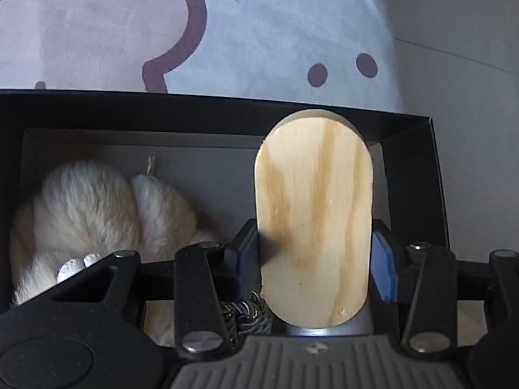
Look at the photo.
**width of the oval wooden block at <312, 169> less than 7 cm? (Y/N)**
Y.

**Look at the oval wooden block at <312, 169>: is the black box at <203, 141> to its left or its right in the photo?**
Left.

